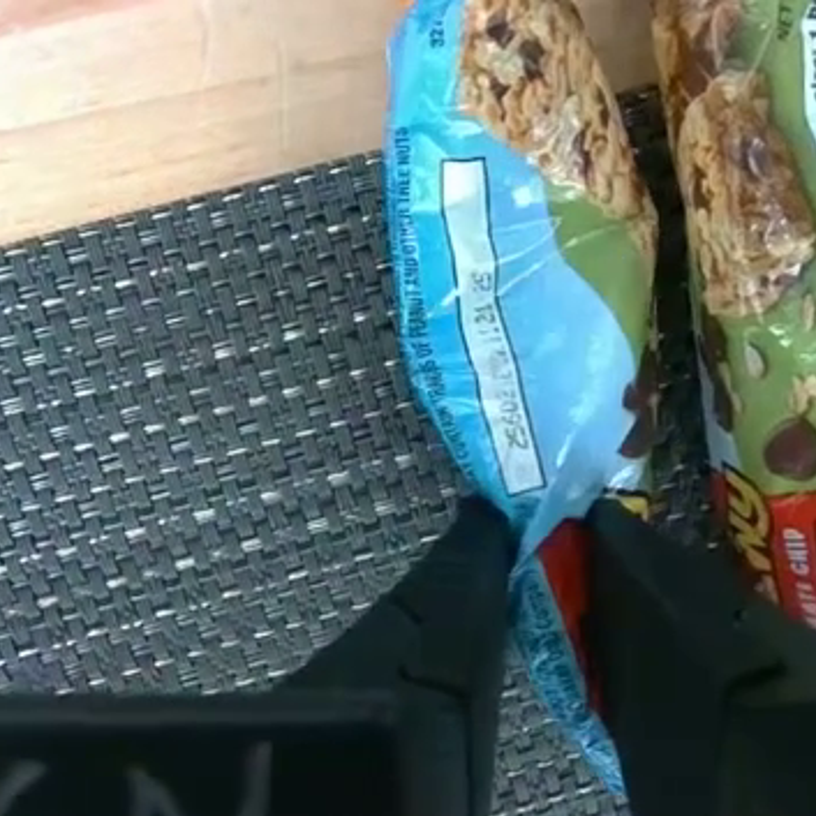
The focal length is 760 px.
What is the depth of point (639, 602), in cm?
7.9
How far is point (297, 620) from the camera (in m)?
0.118
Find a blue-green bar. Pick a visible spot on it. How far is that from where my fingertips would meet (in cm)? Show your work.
Where the fingertips would meet: at (560, 541), depth ≈ 10.9 cm
Blue-green bar: at (528, 255), depth ≈ 9.3 cm
Forward = object depth − fingertip depth = 9.3 − 10.9 = -1.6 cm
Right of the fingertips ≈ -0.6 cm
Down from the fingertips ≈ -3.8 cm
Distance = √(forward² + right² + down²) = √((-1.6)² + (-0.6)² + (-3.8)²) = 4.2 cm
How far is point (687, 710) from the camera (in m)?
0.067
